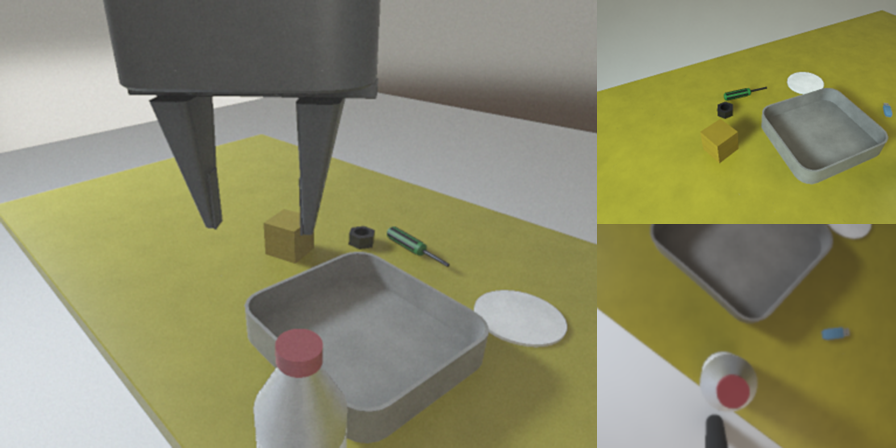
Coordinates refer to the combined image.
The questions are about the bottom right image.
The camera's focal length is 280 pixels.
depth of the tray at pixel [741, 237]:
16.8 inches
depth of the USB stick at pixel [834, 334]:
17.2 inches
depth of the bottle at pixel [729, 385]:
9.6 inches
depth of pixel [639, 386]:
50.9 inches
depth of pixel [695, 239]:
16.4 inches
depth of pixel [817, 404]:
17.3 inches
